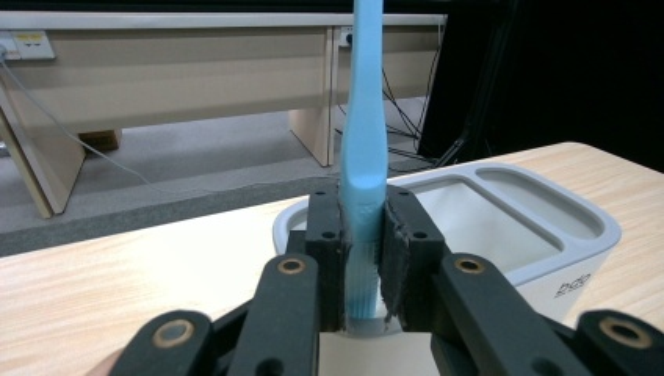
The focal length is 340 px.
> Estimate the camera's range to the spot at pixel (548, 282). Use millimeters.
127 millimeters
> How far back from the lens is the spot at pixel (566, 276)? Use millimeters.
132 millimeters
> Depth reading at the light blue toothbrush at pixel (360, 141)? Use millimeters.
87 millimeters
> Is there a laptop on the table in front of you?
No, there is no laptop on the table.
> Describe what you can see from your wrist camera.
Your black gripper is holding a light blue toothbrush upright with its bristles pointing down. Behind it, a white container with a grey rim and separate compartments stands on a light wooden surface. In the background are beige desk panels, a grey floor and some loose cables.
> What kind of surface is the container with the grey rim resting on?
It is resting on a light, wood-grain tabletop.
